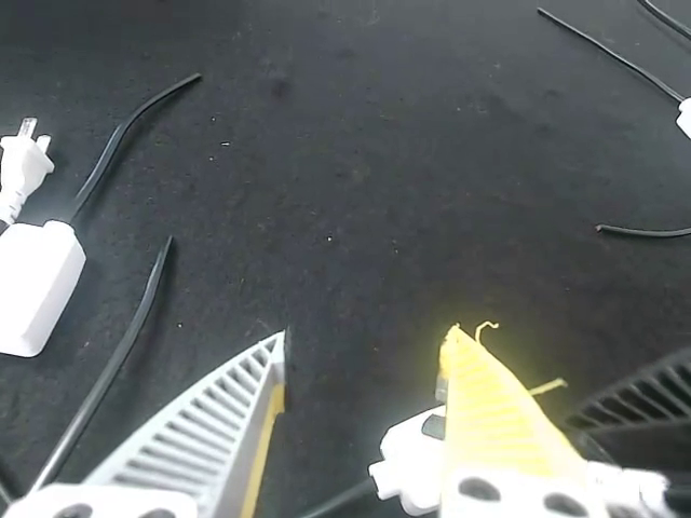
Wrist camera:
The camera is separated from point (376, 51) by 322 millimetres.
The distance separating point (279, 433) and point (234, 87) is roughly 198 millimetres.
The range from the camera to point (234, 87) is 288 millimetres.
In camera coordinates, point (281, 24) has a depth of 328 millimetres.
